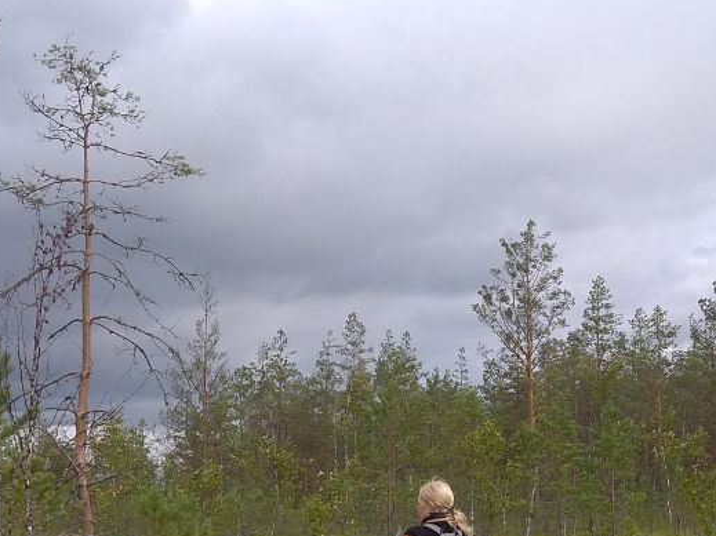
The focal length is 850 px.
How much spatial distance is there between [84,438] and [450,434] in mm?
17074

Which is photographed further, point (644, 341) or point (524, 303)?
point (644, 341)

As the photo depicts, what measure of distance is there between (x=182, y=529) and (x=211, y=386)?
1716 cm

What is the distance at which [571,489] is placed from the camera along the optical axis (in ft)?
63.2

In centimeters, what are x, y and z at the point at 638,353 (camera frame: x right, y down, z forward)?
(1318, 409, 3867)

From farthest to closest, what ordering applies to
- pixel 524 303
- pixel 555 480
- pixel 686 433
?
pixel 686 433 → pixel 524 303 → pixel 555 480

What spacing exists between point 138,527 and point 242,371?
12.7 meters

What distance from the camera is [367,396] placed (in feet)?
70.9

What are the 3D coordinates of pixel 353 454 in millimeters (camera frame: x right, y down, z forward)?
(-53, 5712, 25473)

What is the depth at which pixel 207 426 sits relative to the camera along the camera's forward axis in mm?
27033

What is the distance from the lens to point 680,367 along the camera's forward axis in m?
37.1

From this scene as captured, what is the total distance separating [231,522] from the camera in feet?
67.8

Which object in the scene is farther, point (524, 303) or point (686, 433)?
point (686, 433)

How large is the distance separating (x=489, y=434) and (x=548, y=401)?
33.3 ft

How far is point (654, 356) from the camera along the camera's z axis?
3729 cm

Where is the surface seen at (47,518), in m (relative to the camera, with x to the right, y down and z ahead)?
(-2.13, 1.77, 5.99)

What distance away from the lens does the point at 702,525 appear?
13.0 m

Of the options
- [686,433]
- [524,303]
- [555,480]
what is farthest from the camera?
[686,433]

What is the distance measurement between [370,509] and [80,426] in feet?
41.2

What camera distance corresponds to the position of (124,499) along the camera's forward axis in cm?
1373

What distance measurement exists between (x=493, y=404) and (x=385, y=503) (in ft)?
52.8

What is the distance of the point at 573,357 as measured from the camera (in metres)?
32.5
